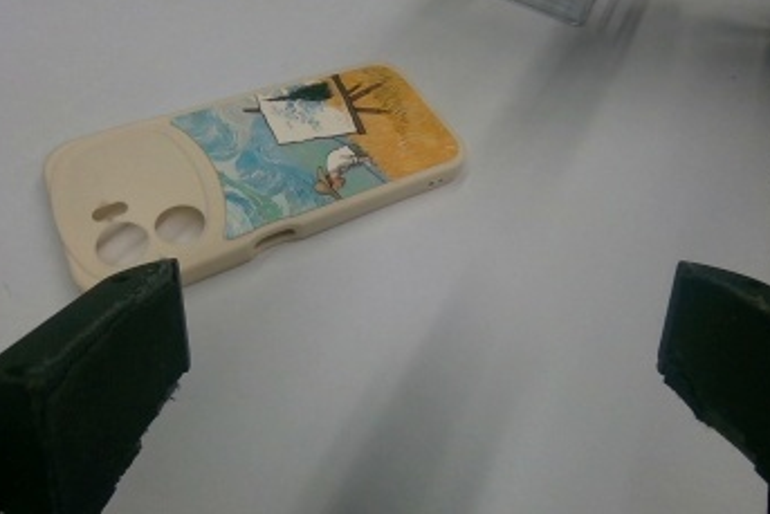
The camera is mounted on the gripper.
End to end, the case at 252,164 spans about 16.9 cm.
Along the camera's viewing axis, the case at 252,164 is 20.8 cm out.
